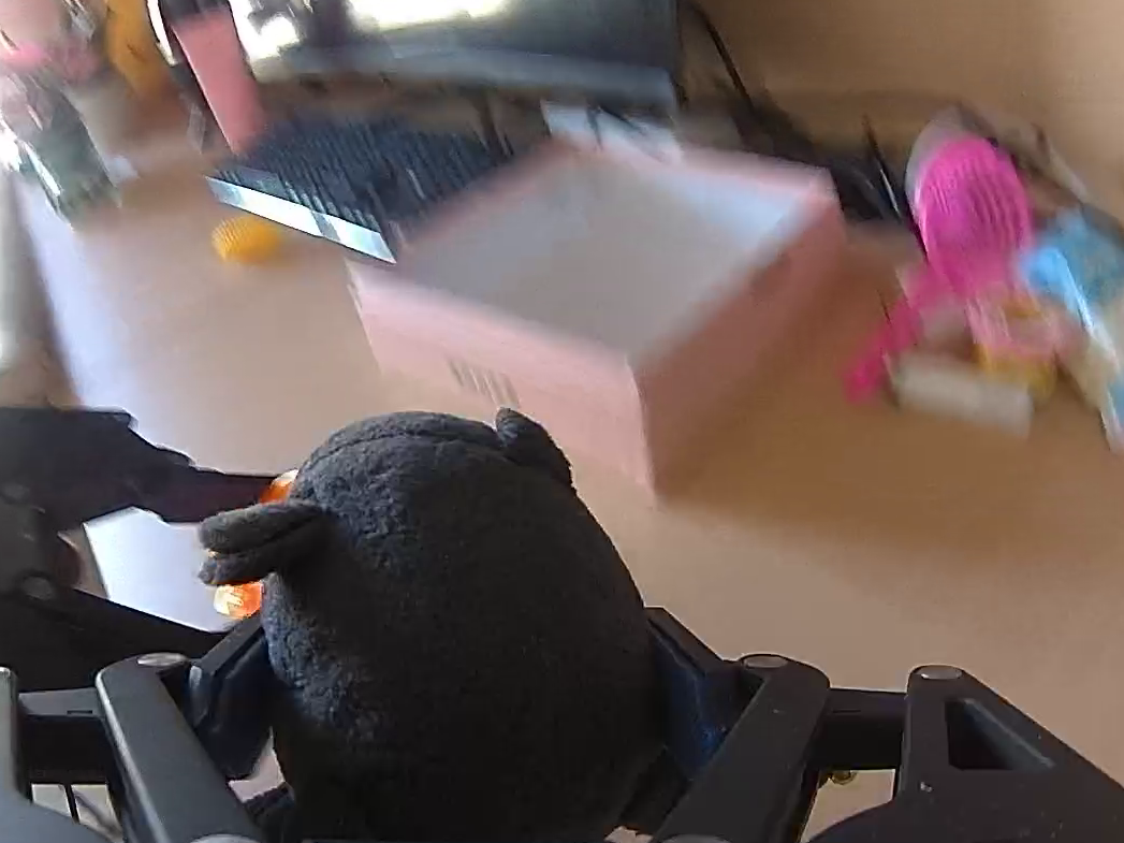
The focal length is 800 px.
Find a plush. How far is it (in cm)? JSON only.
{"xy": [457, 636], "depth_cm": 9.8}
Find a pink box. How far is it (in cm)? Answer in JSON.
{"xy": [600, 291], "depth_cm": 47.8}
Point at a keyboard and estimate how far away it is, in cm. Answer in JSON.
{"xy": [355, 185], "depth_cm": 65.2}
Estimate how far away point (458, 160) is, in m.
0.609
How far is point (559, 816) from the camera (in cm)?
9.5
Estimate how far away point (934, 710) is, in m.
0.075
